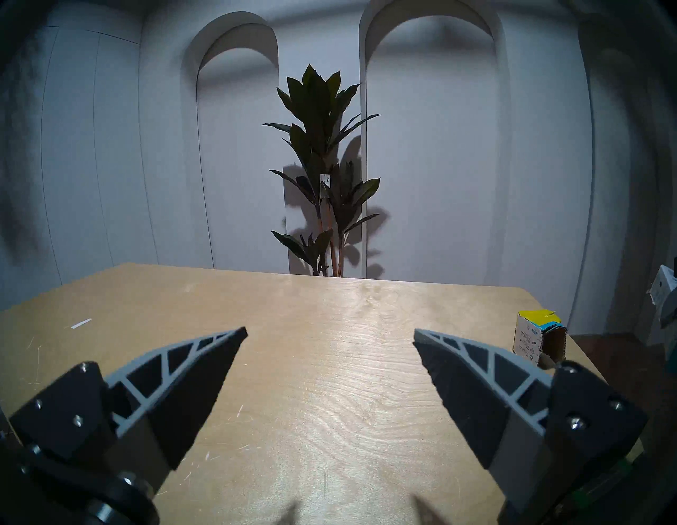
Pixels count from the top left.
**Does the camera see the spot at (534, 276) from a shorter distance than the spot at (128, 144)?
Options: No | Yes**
Yes

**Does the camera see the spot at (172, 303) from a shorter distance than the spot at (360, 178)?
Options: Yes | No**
Yes

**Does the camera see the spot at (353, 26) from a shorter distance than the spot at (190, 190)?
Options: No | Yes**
Yes

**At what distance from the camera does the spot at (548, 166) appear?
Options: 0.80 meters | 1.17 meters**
1.17 meters

